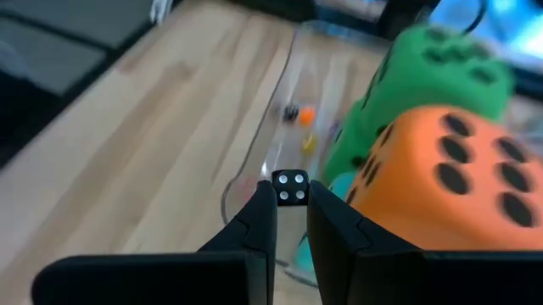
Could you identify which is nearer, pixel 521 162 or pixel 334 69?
pixel 521 162

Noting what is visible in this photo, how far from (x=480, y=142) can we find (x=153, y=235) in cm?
24.8

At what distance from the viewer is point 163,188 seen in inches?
10.72

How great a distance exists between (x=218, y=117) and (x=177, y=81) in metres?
0.081

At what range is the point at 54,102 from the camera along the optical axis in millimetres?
310

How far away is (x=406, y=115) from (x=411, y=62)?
0.178 feet

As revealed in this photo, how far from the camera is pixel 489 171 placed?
128mm

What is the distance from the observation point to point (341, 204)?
84mm

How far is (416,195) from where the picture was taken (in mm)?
120

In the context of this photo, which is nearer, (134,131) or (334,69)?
(134,131)

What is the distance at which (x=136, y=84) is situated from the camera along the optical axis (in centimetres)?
34.7

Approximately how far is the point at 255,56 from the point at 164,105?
0.165 m

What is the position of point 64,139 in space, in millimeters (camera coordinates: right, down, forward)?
(-213, -14, 286)

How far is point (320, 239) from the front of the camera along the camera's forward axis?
0.082 m

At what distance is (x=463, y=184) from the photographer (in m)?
0.121

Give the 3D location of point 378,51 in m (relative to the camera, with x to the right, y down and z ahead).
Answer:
(0.194, -0.179, 0.486)

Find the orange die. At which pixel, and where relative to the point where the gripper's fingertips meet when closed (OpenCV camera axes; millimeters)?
(458, 191), offset (71, -2, 9)
